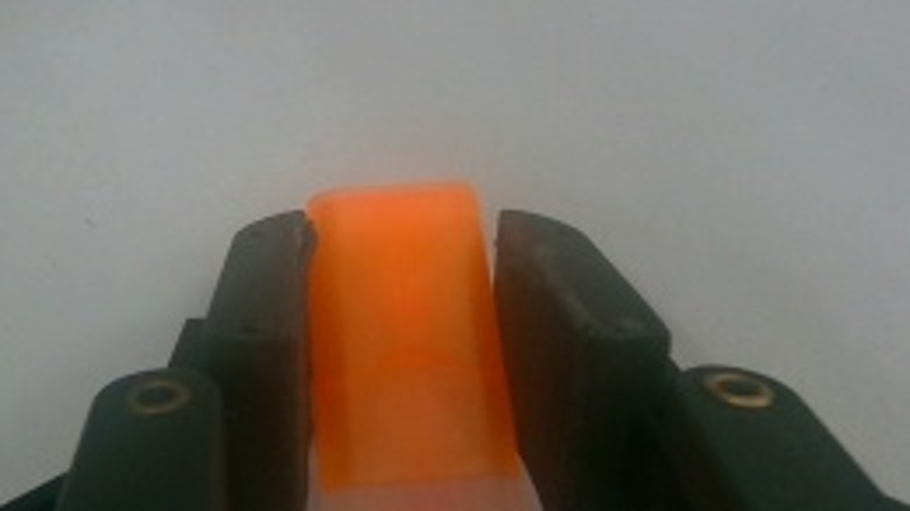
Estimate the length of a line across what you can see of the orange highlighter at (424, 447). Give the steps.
True size ≈ 2.1 cm
Edge pixels: (320, 455), (512, 441)
Size in the image = √((512 − 320)² + (455 − 441)²) = 193 px
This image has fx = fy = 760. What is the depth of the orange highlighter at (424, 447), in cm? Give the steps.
Distance from the camera = focal length × true size ÷ size in the image = 760 × 2.1 ÷ 193 = 8.3 cm
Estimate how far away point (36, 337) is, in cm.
11.1
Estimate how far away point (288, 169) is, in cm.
12.2
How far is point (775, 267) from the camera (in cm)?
11.4
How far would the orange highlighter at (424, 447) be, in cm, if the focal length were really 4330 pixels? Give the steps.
Distance from the camera = focal length × true size ÷ size in the image = 4330 × 2.1 ÷ 193 = 47.1 cm
